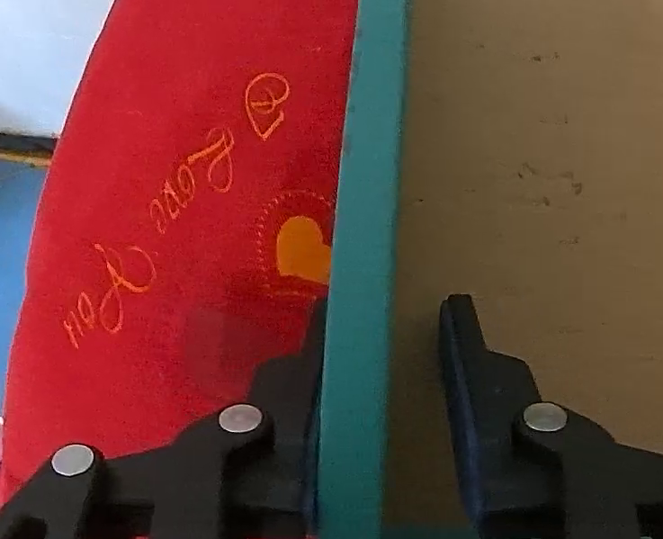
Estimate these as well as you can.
Question: Check whether the camera can see a red tablecloth. Return JSON.
Answer: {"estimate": true}

